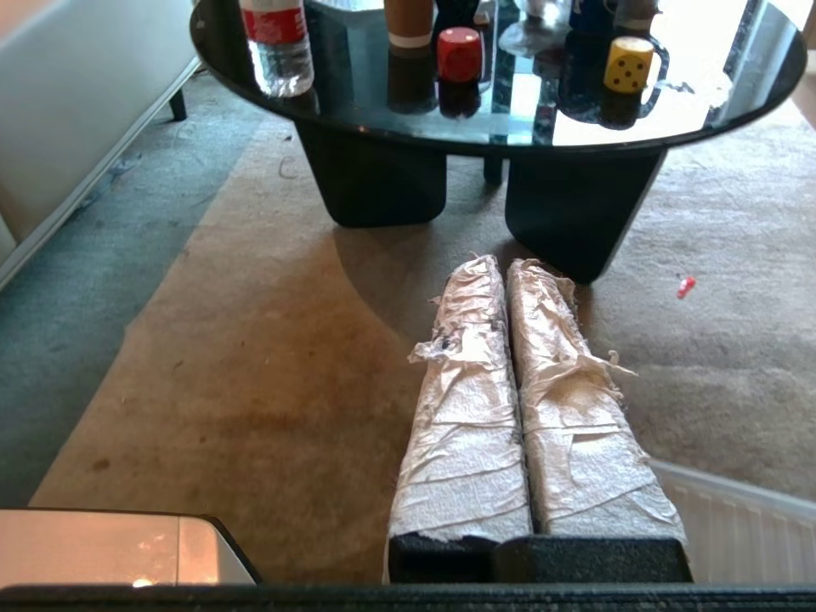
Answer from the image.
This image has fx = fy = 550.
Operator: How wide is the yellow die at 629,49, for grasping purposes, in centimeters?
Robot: 4.9 centimeters.
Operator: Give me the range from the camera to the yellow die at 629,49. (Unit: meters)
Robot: 0.632 meters.
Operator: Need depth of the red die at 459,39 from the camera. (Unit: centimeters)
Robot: 64.3 centimeters.
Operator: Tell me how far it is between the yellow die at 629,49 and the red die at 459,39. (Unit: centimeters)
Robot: 19.9 centimeters.
